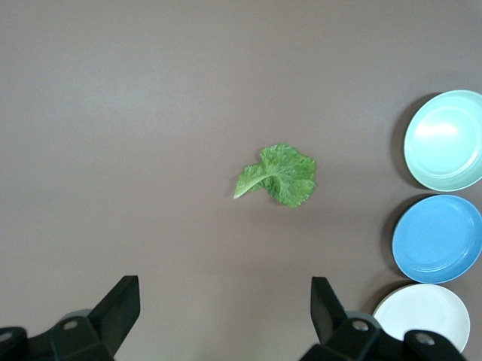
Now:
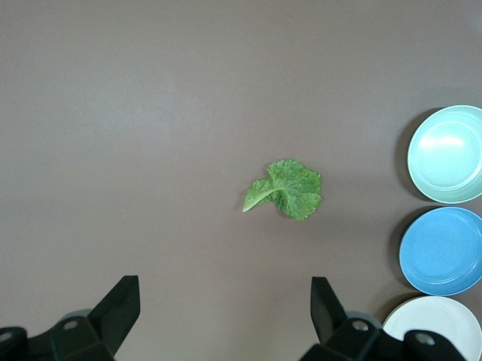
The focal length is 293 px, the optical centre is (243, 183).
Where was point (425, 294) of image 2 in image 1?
[417, 282]
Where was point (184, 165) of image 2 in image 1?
[172, 149]
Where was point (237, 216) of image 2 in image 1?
[228, 203]
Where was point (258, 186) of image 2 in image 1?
[250, 172]
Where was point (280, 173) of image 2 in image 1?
[273, 158]
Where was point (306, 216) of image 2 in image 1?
[299, 204]
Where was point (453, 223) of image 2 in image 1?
[446, 211]
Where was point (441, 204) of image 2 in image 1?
[436, 192]
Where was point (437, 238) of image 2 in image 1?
[431, 226]
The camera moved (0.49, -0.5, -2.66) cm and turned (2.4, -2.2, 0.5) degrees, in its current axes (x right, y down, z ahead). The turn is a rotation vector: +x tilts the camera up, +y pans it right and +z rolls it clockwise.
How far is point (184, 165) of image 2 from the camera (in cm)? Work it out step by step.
Same point in image 1: (172, 149)
Lens distortion: small
Without the rotation = (172, 149) rotated by (-2.4, 2.2, -0.5) degrees = (184, 162)
Disparity in y = 162 - 165 = -3 px, too small to triangulate
Depth by eye ≈ 60.8 cm
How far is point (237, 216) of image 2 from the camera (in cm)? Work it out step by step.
Same point in image 1: (228, 203)
Lens distortion: small
Without the rotation = (228, 203) rotated by (-2.4, 2.2, -0.5) degrees = (239, 215)
Disparity in x = 239 - 237 = 2 px, too small to triangulate
Depth by eye ≈ 62.5 cm
